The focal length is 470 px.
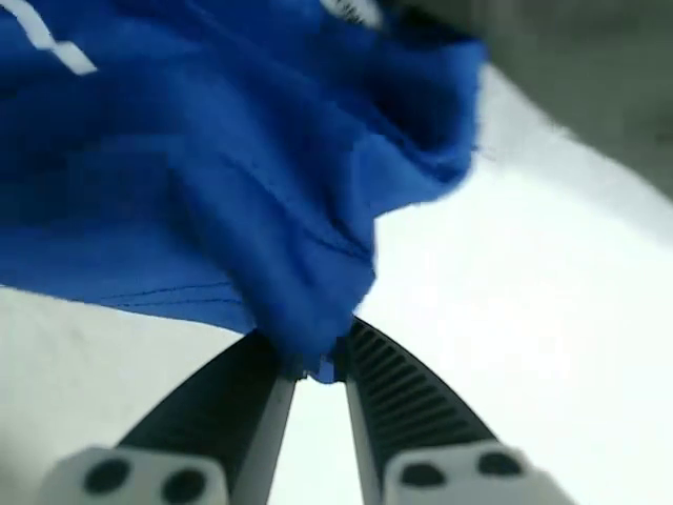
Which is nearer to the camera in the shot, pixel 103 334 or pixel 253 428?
pixel 253 428

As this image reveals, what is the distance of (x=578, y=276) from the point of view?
0.148 meters

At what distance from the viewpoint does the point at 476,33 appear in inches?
4.48

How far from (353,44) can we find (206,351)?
113 mm

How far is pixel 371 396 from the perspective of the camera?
10.0 centimetres

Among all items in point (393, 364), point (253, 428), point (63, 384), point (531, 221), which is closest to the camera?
point (253, 428)

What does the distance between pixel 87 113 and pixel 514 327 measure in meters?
0.143

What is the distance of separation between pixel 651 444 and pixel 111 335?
0.203 m

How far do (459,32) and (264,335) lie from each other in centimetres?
9.0

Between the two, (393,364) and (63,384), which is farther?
(63,384)

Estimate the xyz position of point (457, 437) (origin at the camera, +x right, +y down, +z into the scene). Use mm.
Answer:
(19, 33, 84)

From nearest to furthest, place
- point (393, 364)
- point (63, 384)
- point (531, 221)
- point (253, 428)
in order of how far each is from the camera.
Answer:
point (253, 428) → point (393, 364) → point (531, 221) → point (63, 384)

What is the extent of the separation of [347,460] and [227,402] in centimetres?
11.1

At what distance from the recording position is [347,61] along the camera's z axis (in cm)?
12.0

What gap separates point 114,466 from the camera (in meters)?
0.072

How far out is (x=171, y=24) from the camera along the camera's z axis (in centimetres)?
11.7

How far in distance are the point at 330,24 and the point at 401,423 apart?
0.093 m

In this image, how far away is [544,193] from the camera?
135 millimetres

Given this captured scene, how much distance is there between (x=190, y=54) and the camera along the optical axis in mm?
121

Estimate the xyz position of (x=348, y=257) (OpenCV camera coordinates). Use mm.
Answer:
(0, 1, 140)

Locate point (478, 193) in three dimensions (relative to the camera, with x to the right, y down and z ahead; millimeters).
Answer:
(38, -17, 136)

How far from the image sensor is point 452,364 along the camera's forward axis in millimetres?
166

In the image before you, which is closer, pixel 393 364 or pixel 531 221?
pixel 393 364
